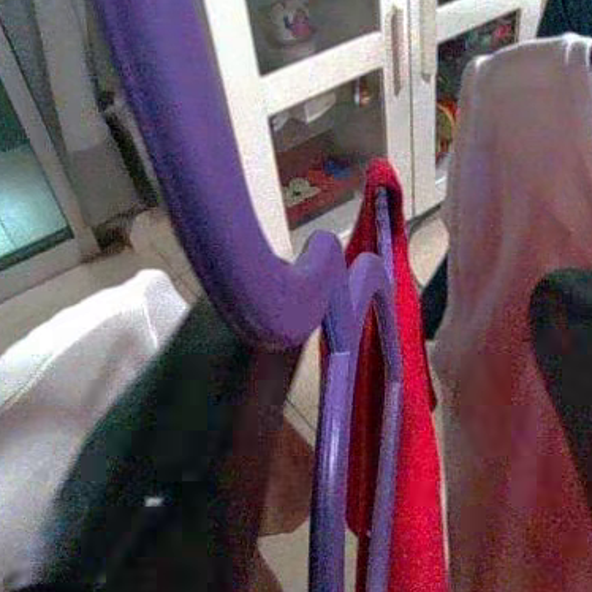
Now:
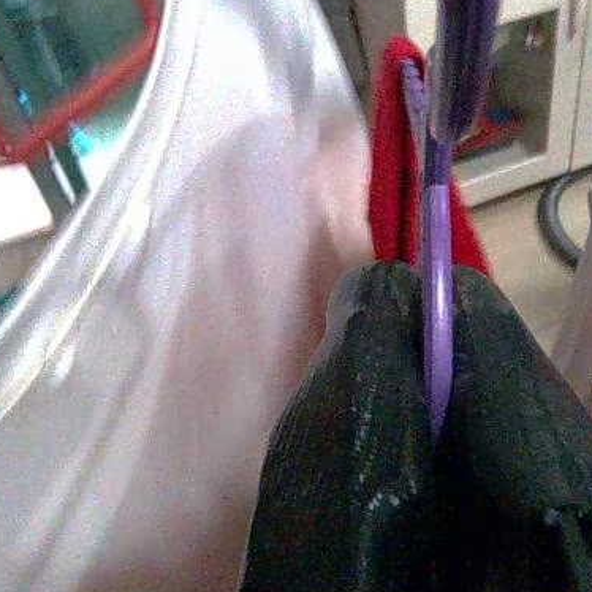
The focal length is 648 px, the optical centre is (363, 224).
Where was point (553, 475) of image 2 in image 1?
on the gripper
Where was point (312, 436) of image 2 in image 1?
on the gripper
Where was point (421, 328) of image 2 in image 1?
on the gripper
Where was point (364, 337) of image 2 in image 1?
on the gripper
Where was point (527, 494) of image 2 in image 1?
on the gripper
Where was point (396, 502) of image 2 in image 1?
on the gripper
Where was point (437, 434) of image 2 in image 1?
on the gripper
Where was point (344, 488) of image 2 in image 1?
on the gripper
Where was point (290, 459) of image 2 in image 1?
on the gripper
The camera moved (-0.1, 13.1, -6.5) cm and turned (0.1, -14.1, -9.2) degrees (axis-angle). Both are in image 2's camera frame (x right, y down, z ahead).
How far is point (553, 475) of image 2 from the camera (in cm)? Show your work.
In image 1: it moves with the camera, so can't triangulate
Depth ≈ 5.8 cm
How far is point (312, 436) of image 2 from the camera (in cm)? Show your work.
In image 1: it moves with the camera, so can't triangulate
Depth ≈ 6.3 cm
